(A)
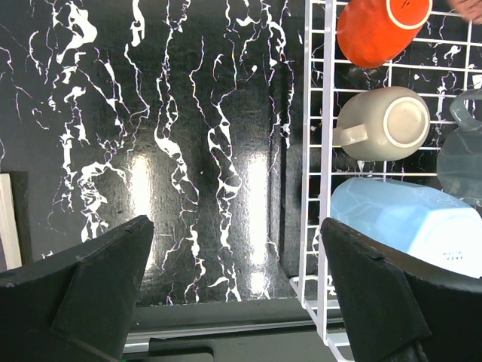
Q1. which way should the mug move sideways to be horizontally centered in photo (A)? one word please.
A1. left

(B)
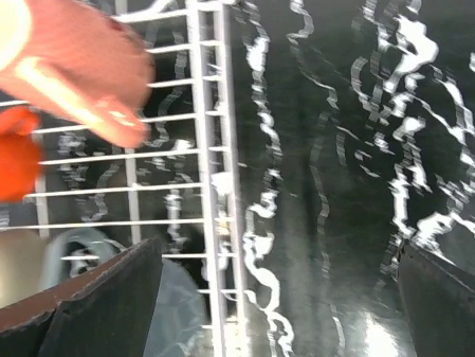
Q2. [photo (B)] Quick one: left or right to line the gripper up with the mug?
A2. left

